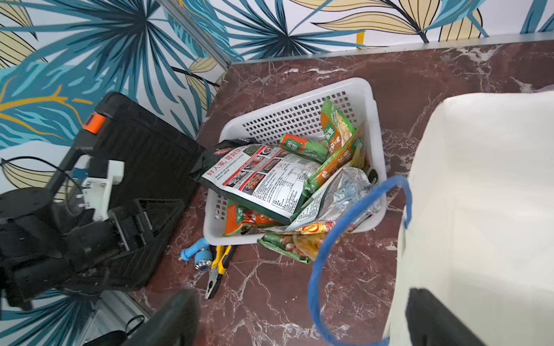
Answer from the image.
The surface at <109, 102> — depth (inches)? Estimated at 22 inches.
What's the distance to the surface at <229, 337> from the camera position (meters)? 0.54 meters from the camera.
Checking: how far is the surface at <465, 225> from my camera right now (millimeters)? Its depth is about 381 millimeters.
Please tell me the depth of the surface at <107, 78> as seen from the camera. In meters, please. It's roughly 0.71 meters from the lens.
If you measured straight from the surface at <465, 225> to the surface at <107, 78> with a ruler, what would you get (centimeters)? ~85 centimeters
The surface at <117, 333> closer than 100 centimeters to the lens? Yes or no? Yes
